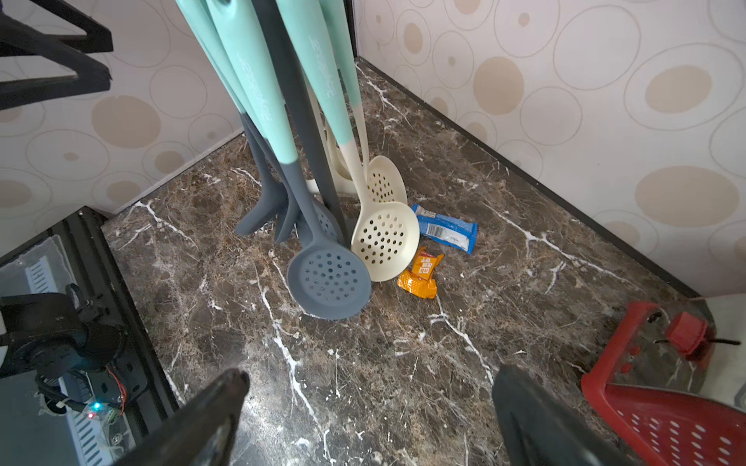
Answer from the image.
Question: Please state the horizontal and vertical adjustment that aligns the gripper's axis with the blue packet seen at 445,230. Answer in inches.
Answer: Right: 5.1 in / down: 4.8 in.

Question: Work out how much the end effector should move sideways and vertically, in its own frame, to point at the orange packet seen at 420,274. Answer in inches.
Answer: Right: 3.1 in / down: 6.7 in.

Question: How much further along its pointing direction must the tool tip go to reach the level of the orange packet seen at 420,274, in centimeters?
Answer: 30.4 cm.

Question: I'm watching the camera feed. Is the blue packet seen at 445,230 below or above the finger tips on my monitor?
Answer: Above.

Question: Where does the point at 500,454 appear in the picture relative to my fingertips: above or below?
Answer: Below.

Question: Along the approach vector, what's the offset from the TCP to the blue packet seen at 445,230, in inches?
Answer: 14.3 in.

